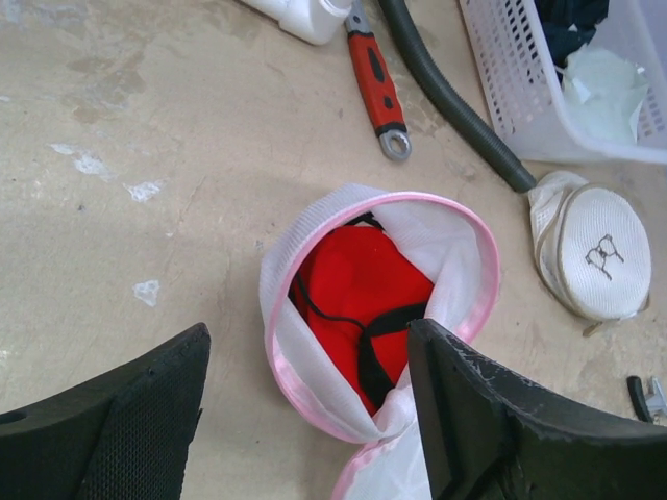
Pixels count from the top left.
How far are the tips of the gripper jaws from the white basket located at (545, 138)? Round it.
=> About 40 centimeters
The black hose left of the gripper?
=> No
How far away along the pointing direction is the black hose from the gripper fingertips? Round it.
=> About 35 centimeters
